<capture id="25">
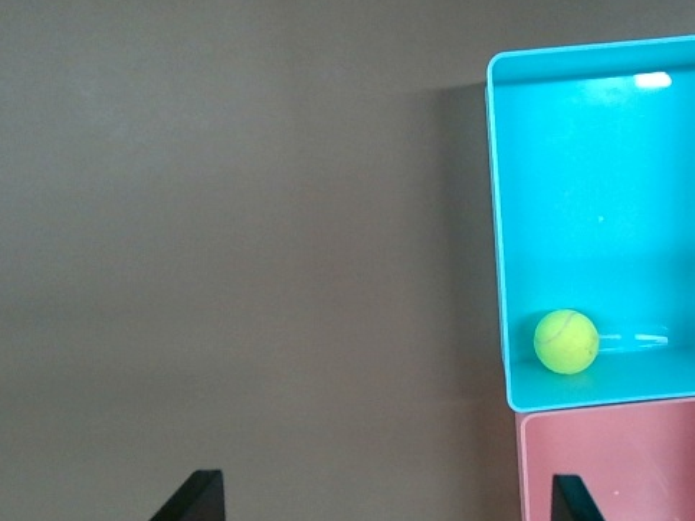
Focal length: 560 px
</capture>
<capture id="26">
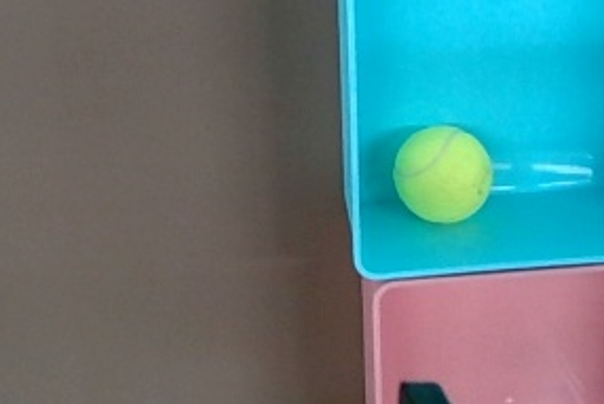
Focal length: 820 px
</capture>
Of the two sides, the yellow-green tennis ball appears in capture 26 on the right.
